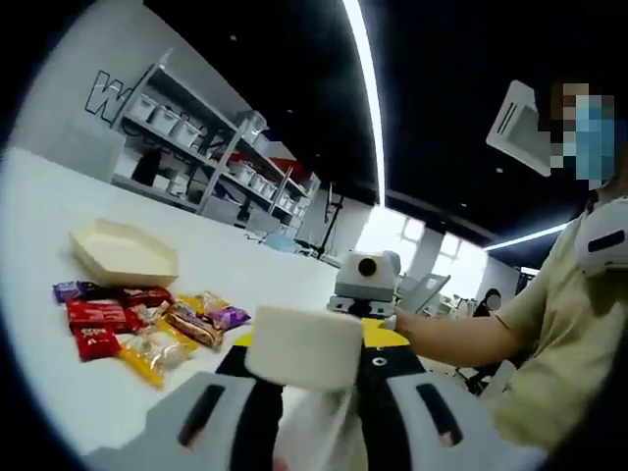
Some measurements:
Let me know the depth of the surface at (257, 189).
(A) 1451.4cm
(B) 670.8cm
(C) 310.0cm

C

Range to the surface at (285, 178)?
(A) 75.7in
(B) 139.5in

B

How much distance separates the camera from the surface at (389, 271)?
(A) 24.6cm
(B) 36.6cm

A

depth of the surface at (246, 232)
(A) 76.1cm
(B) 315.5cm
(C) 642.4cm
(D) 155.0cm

D

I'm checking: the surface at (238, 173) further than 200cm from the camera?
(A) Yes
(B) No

A

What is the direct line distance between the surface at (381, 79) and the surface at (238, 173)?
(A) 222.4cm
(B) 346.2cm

A

